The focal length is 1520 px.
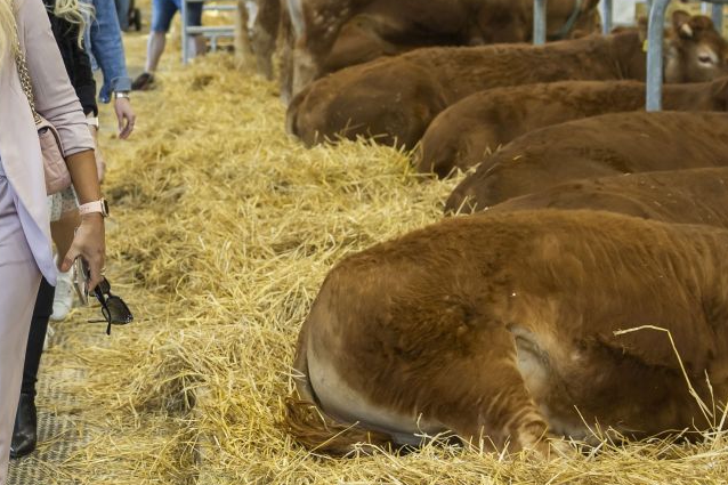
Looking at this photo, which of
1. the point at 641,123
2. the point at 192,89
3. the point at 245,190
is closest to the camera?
the point at 641,123

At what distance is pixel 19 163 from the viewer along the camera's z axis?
363 centimetres

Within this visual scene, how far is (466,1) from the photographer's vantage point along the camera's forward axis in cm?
1226

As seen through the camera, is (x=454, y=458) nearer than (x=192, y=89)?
Yes

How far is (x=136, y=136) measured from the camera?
11326 mm

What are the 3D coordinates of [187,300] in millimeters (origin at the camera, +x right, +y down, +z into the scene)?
(-753, 249, 6551)

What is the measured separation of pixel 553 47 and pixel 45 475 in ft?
17.9

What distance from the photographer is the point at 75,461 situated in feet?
16.5

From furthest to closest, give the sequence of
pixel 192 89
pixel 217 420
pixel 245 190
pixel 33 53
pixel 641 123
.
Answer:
pixel 192 89
pixel 245 190
pixel 641 123
pixel 217 420
pixel 33 53

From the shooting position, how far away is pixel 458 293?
4.25 meters

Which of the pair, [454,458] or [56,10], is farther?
[56,10]

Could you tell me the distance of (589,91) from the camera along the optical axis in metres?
8.15

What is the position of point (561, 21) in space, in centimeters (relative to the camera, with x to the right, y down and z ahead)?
(166, -186, 1274)

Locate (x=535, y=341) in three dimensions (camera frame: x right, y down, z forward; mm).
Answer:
(484, 280, 4280)

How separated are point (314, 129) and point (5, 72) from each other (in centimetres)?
583

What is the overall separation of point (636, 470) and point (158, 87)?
36.9 feet

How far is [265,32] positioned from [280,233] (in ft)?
23.4

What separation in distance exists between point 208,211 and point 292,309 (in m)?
2.40

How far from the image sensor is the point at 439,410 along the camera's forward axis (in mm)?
4180

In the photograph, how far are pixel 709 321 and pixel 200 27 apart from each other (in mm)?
12922

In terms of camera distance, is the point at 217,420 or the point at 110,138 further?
the point at 110,138

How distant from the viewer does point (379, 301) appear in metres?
4.27

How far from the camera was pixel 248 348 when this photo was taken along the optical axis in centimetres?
525
